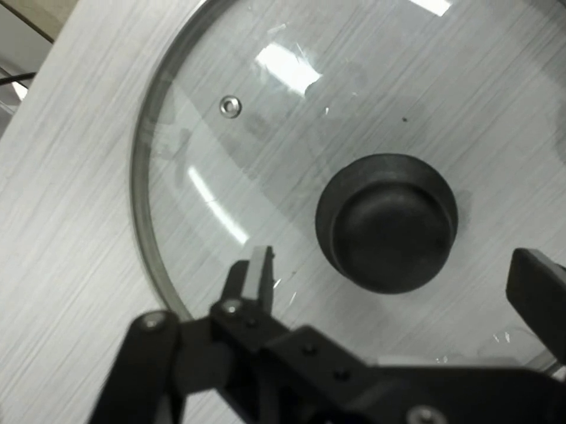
Q: Pick the nearer of the spot at column 362, row 195 and the spot at column 289, row 99.
A: the spot at column 289, row 99 B: the spot at column 362, row 195
A: B
Q: Pick the nearer of the spot at column 554, row 125 and the spot at column 38, row 85.
A: the spot at column 38, row 85 B: the spot at column 554, row 125
A: B
Q: Pick the nearer of the spot at column 160, row 145 and the spot at column 291, row 376.
A: the spot at column 160, row 145 B: the spot at column 291, row 376
A: B
Q: How far away does the spot at column 266, row 281 sit from the point where this was shot?
A: 0.069 m B: 0.035 m C: 0.134 m D: 0.018 m
A: C
Q: Distance, the spot at column 291, row 376 to the spot at column 289, row 99?
A: 0.154 m B: 0.081 m
A: A
Q: Based on this photo, what's the distance between the spot at column 160, row 145 and the spot at column 38, row 85?
A: 0.016 m B: 0.069 m C: 0.033 m D: 0.146 m
A: B
